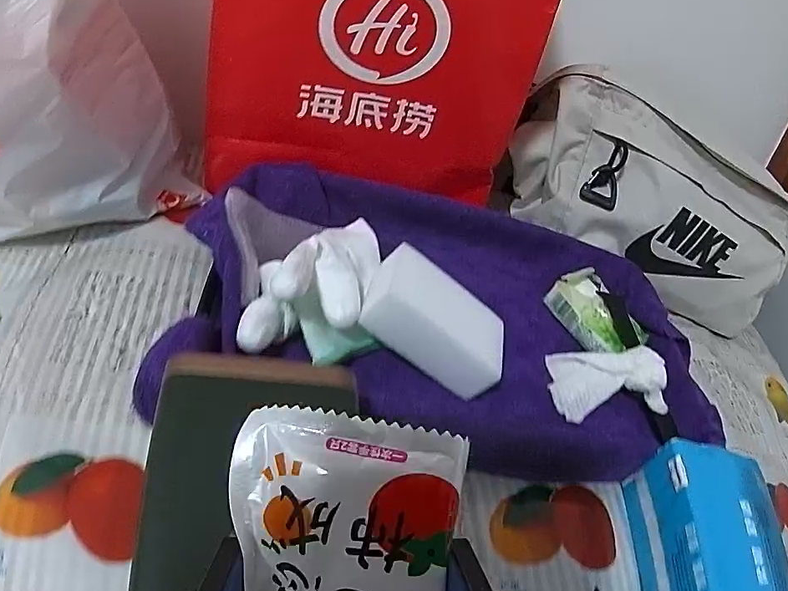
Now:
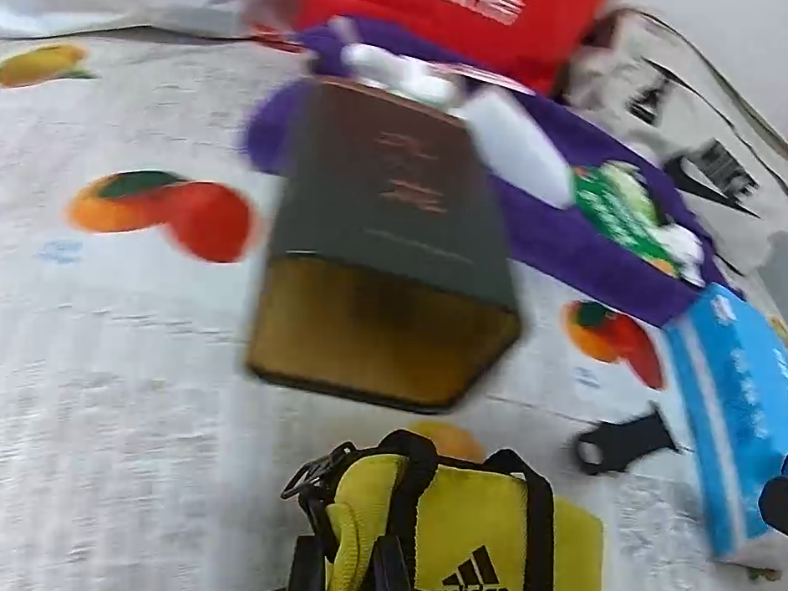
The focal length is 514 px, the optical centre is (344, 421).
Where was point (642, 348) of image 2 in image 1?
[588, 523]
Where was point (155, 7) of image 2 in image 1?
[46, 216]
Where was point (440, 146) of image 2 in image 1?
hidden
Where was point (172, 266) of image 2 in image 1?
[84, 571]
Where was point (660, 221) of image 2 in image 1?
[621, 340]
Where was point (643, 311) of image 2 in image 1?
[593, 473]
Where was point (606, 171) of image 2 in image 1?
[557, 291]
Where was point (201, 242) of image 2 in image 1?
[106, 539]
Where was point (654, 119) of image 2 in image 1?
[612, 202]
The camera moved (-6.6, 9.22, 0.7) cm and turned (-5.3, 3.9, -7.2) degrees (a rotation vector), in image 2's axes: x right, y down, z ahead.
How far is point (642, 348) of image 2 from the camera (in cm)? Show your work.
In image 1: (588, 523)
Lens distortion: too large to triangulate
Depth ~ 27.0 cm
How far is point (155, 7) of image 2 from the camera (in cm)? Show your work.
In image 1: (46, 216)
Lens distortion: too large to triangulate
Depth ~ 24.2 cm
